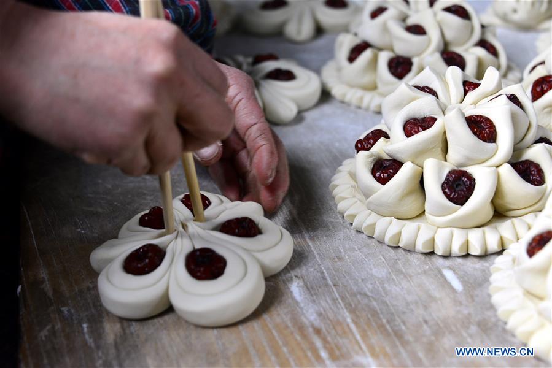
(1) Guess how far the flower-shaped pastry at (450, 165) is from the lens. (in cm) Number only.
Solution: 57.2
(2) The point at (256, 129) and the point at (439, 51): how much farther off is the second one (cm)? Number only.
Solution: 12.7
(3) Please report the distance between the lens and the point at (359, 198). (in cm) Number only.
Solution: 61.0
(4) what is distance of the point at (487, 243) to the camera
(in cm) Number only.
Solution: 56.3
